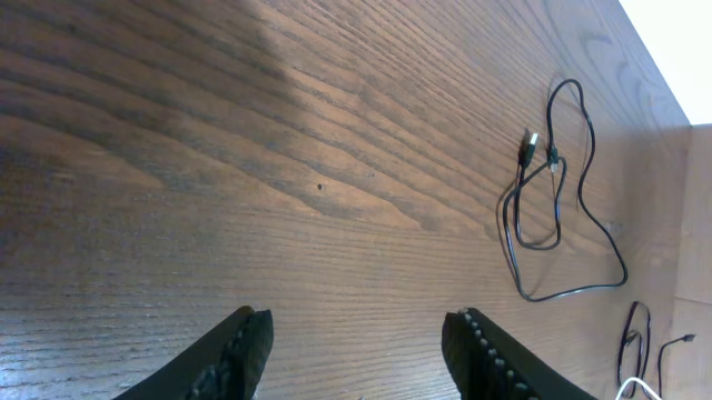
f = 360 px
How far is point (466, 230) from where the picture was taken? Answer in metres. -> around 0.286 m
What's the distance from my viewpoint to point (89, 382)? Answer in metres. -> around 0.135 m
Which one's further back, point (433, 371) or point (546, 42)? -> point (546, 42)
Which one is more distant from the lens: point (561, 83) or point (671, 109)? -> point (671, 109)
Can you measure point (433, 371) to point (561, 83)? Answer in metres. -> around 0.322 m
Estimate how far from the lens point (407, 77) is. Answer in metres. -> around 0.236 m
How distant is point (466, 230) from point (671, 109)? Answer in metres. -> around 0.738 m
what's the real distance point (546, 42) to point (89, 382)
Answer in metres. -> around 0.433 m
